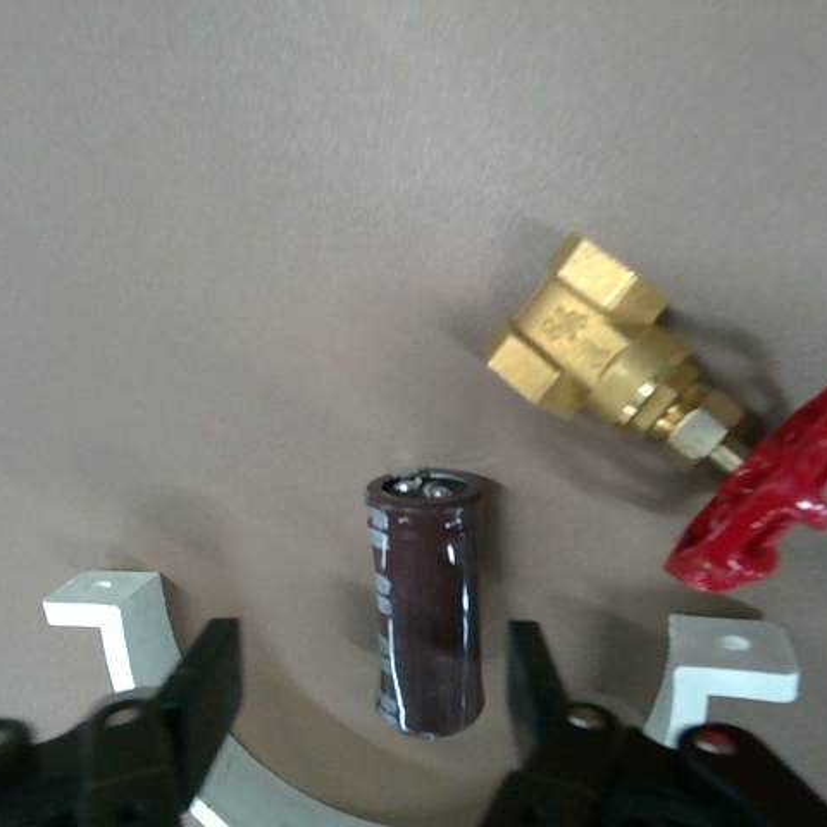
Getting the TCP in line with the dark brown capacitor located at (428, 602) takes 1.4 cm right and 2.0 cm up.
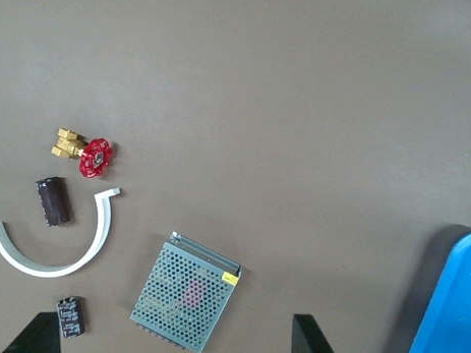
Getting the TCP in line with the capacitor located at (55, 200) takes 17.6 cm left and 1.4 cm up.
